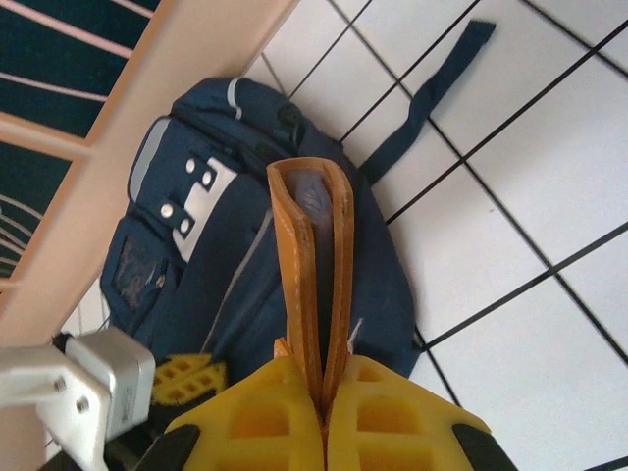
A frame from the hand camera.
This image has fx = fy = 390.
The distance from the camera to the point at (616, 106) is 23.1 cm.
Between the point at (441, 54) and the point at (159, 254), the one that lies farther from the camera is the point at (159, 254).
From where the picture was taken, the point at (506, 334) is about 25.0 cm away.
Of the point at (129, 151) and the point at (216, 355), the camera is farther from the point at (129, 151).
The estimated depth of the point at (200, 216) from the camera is 40.8 cm.
